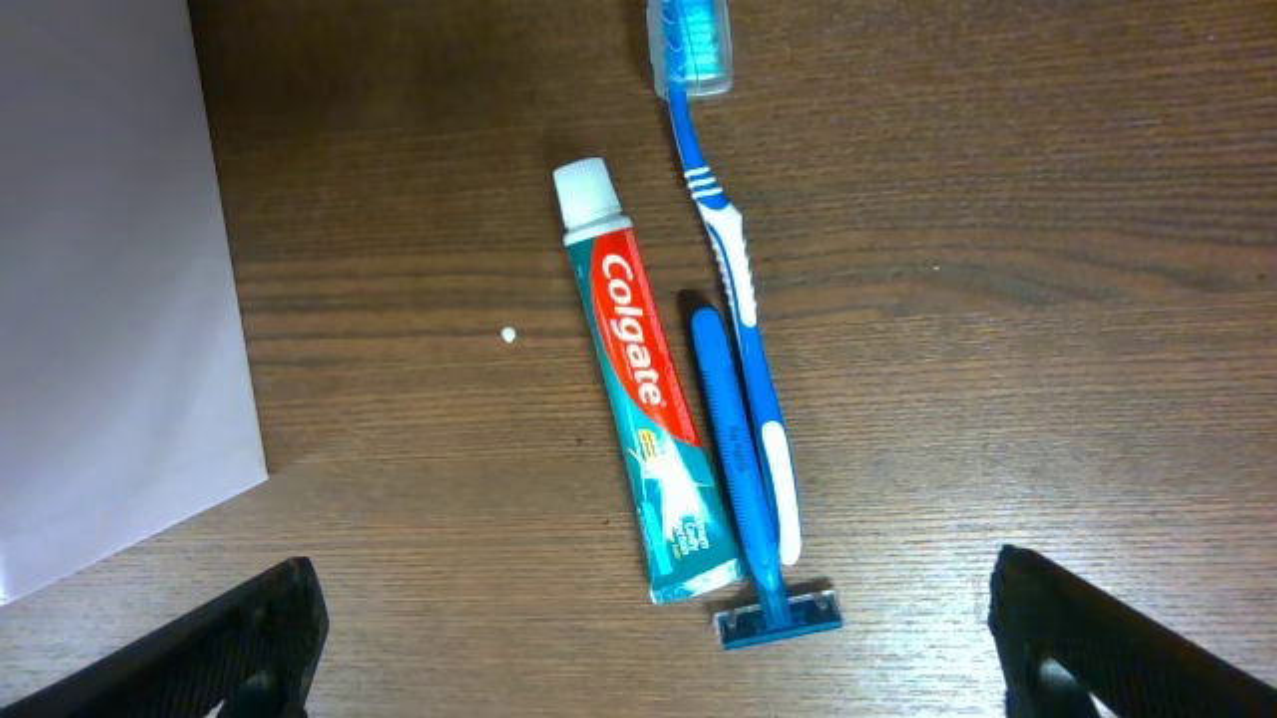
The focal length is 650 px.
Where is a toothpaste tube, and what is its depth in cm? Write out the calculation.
Location: (643, 399)
Endpoints: (591, 157), (700, 594)
Size in the image = sqrt((700 - 591)**2 + (594 - 157)**2) = 450 px
True size ~ 14.3 cm
Depth = focal length * true size / size in the image = 650 * 14.3 / 450 = 20.7 cm
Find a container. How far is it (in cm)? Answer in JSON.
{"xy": [100, 300], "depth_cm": 16.8}
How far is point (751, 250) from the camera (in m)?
0.209
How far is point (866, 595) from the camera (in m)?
0.220
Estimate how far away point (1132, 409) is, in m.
0.205
